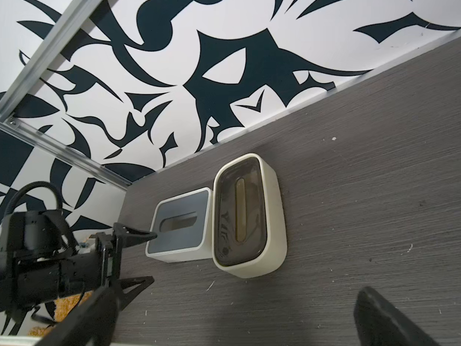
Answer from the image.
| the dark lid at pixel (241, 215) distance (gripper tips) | 35 cm |
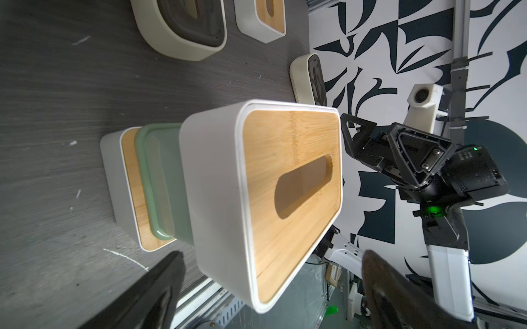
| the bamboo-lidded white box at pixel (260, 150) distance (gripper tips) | 6 cm |
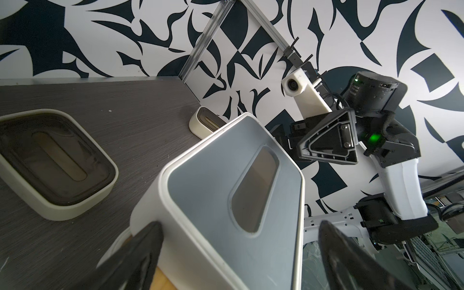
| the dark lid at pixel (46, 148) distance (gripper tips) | 41 cm |
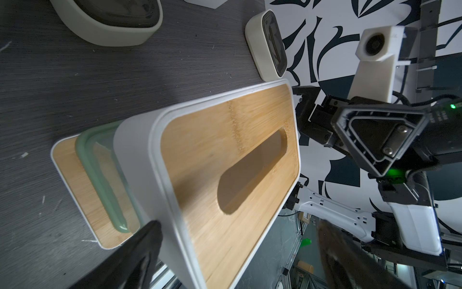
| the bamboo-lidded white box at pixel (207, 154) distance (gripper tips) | 5 cm |
